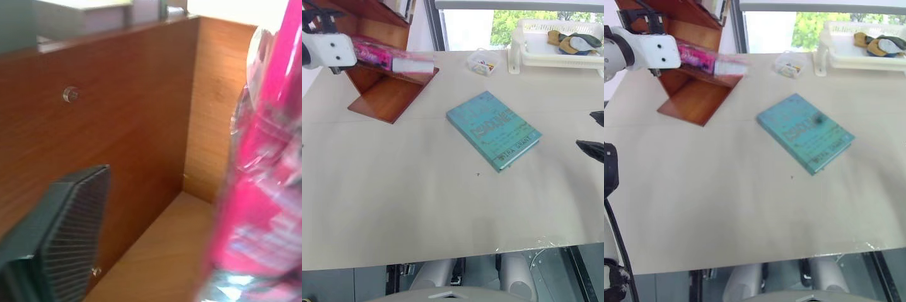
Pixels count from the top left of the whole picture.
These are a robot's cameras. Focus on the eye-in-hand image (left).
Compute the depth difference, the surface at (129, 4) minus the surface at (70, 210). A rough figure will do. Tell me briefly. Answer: 9 cm more distance.
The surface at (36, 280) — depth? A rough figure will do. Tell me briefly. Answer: Close to 7 cm.
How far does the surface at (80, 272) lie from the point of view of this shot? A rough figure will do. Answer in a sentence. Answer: It's about 8 cm away.
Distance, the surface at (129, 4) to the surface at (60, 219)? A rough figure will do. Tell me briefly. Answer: 14 cm
